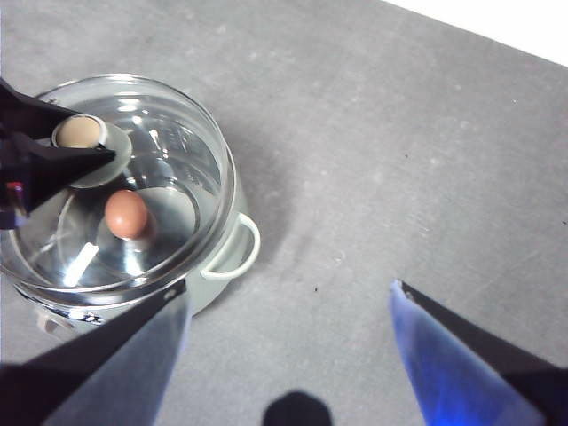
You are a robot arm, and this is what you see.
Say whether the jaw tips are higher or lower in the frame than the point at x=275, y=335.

Higher.

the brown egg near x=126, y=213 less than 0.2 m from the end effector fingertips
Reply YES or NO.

NO.

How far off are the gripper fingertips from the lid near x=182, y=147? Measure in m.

0.375 m.

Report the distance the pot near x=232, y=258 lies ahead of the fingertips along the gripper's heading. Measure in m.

0.243 m.

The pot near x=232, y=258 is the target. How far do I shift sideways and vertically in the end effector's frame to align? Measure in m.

0.058 m left and 0.117 m down.

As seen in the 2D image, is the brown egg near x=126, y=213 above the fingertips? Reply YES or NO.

YES.

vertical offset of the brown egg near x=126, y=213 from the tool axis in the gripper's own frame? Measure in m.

0.084 m down.

